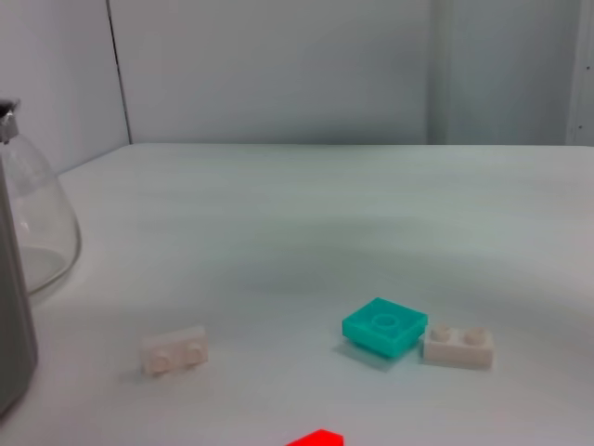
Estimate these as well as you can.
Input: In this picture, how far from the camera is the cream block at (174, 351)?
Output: Maybe 27.5 cm.
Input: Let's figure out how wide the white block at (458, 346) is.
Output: About 1.9 cm.
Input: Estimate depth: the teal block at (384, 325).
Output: About 28.7 cm from the camera.
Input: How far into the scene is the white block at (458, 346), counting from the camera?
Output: 26.7 cm or so.
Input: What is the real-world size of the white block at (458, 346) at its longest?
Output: That's around 3.2 cm.
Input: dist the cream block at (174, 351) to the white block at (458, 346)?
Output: Around 13.5 cm, point to point.
